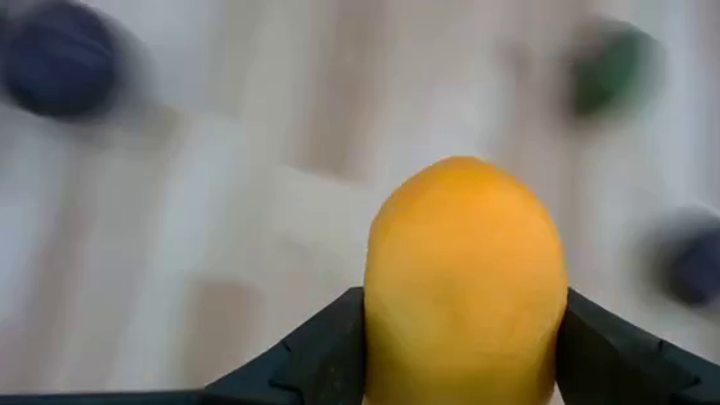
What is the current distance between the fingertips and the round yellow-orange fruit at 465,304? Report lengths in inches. 0.9 in
